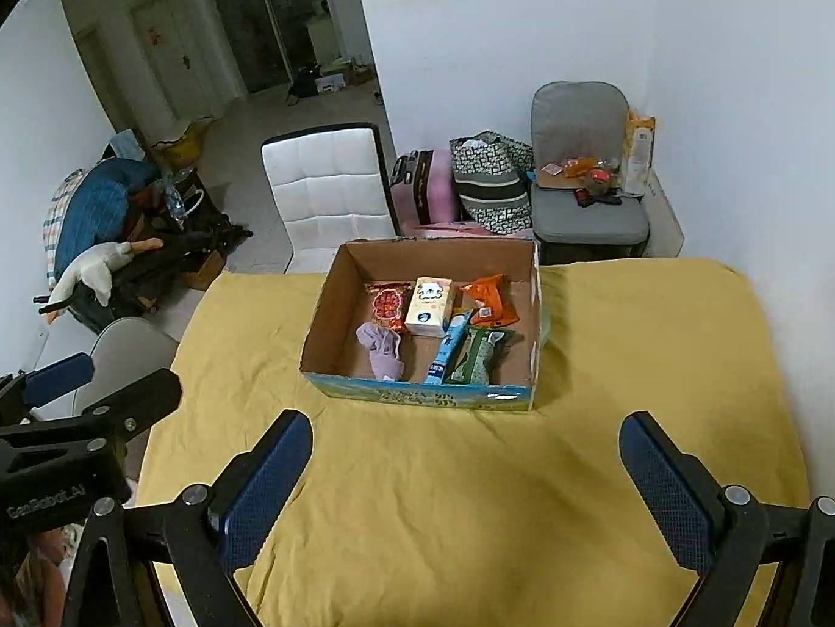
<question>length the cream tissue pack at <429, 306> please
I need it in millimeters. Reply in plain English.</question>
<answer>Along its longest axis, the cream tissue pack at <429, 306> measures 105mm.</answer>
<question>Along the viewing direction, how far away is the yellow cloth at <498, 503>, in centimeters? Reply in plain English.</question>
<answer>From the viewpoint of this photo, the yellow cloth at <498, 503> is 48.0cm away.</answer>
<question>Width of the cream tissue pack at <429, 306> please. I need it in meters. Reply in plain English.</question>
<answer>The cream tissue pack at <429, 306> is approximately 0.073m in width.</answer>
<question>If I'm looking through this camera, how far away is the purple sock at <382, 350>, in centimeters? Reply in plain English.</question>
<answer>The purple sock at <382, 350> lies at roughly 58.0cm from the camera.</answer>
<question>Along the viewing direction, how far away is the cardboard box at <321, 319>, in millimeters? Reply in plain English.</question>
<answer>The cardboard box at <321, 319> lies at roughly 582mm from the camera.</answer>
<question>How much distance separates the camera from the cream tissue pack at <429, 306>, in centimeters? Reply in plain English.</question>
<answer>Measured from the camera, the cream tissue pack at <429, 306> is 63.1cm away.</answer>
